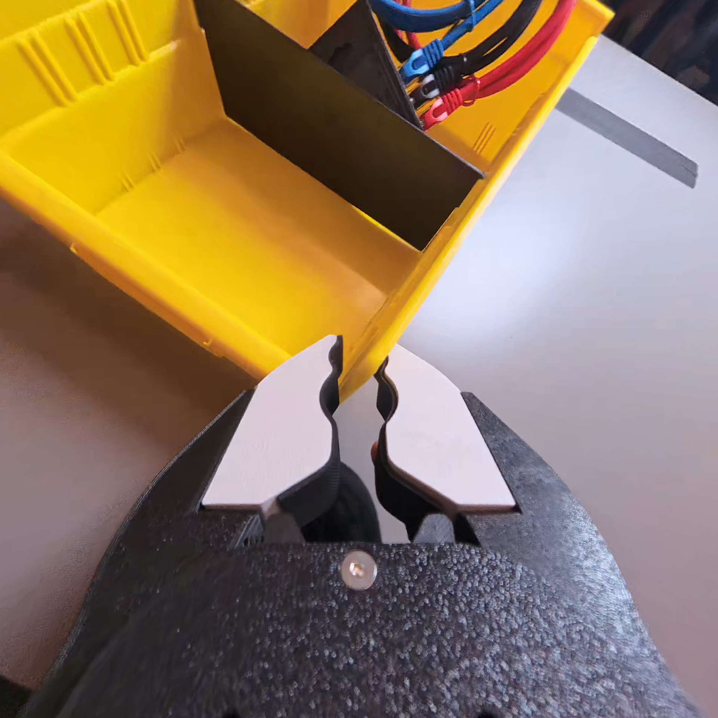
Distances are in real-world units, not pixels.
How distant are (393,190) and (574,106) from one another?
306mm

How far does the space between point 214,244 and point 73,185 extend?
0.078 metres

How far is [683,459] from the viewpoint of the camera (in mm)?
231

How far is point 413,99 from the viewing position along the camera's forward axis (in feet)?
0.616

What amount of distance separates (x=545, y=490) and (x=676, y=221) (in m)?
0.416

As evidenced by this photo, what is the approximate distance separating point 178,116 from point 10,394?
0.650 ft

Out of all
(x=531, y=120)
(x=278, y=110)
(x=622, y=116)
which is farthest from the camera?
(x=622, y=116)

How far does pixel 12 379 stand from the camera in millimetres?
161

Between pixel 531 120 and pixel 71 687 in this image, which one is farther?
pixel 531 120

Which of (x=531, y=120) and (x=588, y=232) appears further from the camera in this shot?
(x=588, y=232)

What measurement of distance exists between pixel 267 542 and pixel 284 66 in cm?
23.9

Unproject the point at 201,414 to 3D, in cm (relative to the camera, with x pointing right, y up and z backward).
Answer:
(-9.1, -3.2, -17.4)

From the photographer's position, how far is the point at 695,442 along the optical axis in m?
0.238

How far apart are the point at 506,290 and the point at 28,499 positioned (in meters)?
0.323

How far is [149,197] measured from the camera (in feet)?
0.665

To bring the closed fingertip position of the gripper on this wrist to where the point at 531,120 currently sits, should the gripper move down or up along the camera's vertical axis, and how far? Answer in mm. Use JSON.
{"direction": "up", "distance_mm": 116}

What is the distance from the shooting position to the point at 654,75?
38.6 cm

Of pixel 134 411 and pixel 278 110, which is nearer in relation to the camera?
pixel 134 411

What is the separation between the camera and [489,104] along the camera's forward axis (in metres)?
0.242

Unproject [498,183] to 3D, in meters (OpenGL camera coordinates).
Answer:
(0.063, 0.079, -0.136)

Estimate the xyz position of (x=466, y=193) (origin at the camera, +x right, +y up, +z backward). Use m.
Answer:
(0.061, 0.094, -0.171)

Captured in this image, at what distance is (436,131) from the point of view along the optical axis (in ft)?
0.882

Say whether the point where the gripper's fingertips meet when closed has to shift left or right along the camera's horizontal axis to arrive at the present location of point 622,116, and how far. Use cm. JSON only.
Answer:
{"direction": "right", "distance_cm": 30.4}

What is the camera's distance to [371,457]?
0.609 ft

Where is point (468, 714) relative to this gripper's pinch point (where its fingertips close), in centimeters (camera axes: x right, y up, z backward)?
(1.4, -5.1, 10.8)

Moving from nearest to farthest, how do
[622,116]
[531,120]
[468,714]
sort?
[468,714] → [531,120] → [622,116]

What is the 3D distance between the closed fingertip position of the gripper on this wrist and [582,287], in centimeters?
23.2
